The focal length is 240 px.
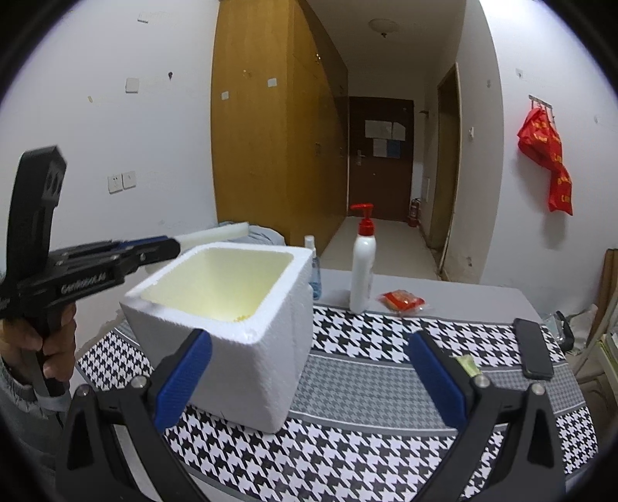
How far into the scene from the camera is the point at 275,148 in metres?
1.343

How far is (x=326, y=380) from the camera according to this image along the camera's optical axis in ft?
0.988

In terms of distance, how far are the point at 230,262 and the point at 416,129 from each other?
383.9 centimetres

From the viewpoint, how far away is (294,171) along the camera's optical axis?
1.509m

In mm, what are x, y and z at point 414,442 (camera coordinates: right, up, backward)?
(124, -211, -198)

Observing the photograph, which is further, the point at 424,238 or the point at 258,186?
the point at 424,238

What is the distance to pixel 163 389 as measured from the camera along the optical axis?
64 mm

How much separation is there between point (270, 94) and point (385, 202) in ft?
9.529

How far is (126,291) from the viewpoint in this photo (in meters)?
0.970

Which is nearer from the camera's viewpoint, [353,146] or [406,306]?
[406,306]

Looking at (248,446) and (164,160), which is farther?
(164,160)

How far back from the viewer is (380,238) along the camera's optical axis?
301.3 centimetres

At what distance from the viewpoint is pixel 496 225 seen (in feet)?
3.349

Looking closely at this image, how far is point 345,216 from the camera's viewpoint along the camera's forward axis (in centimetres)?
388.6

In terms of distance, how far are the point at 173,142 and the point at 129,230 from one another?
23.14 inches

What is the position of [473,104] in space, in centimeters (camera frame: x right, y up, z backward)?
(118.4, 114.1, -110.4)

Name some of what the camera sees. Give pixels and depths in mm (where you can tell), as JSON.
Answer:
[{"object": "foam box", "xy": [231, 347], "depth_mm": 157}, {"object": "white pump bottle", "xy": [363, 266], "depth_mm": 393}, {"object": "tube", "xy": [216, 233], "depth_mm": 203}, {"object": "black phone", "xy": [533, 353]}, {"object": "houndstooth cloth", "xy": [367, 386], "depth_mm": 287}, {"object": "red packet", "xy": [401, 301], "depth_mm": 430}]

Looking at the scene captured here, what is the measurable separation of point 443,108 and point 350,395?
2.893 metres
